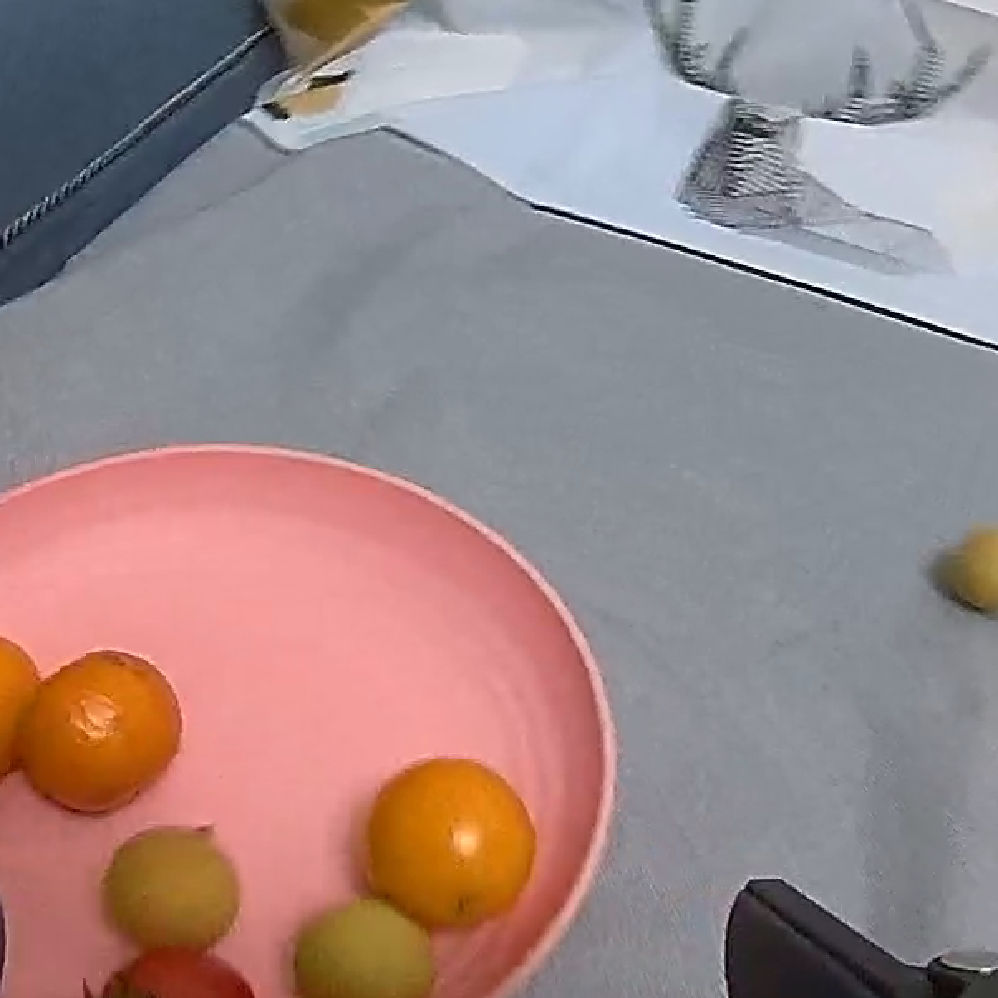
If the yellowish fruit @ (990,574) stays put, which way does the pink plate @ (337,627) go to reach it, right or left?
right
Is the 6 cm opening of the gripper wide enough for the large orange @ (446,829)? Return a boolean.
True
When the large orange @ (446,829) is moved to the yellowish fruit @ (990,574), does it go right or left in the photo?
right
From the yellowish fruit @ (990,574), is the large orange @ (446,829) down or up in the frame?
down
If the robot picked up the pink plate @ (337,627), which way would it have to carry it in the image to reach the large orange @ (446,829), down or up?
down
